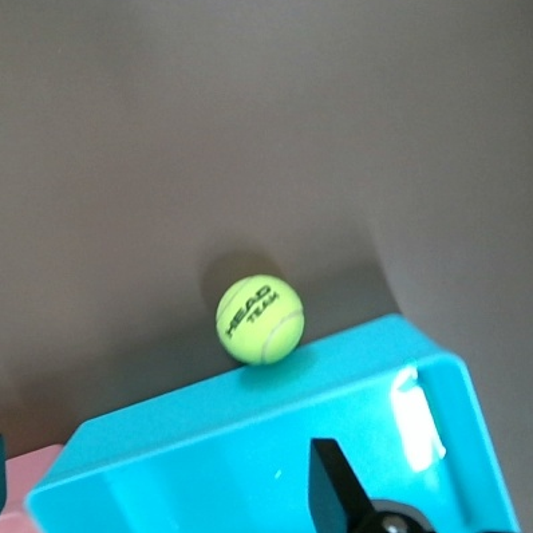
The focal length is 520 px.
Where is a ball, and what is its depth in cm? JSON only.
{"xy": [260, 319], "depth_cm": 37.5}
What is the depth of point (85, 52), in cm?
39.5
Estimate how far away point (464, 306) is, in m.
0.425
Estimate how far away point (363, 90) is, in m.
0.387
